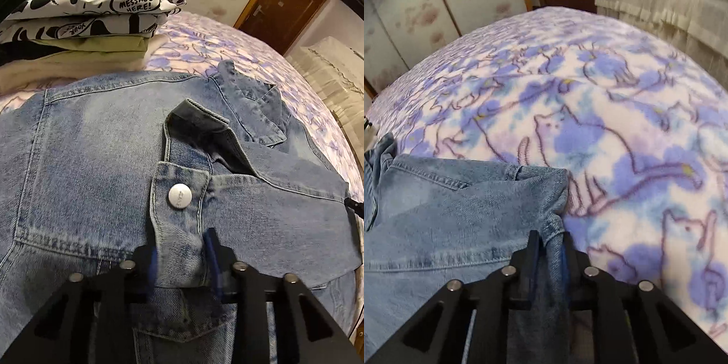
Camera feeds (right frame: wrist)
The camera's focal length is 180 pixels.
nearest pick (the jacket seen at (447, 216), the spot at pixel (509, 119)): jacket seen at (447, 216)
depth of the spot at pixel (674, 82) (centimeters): 15.5
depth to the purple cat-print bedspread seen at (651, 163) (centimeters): 11.5
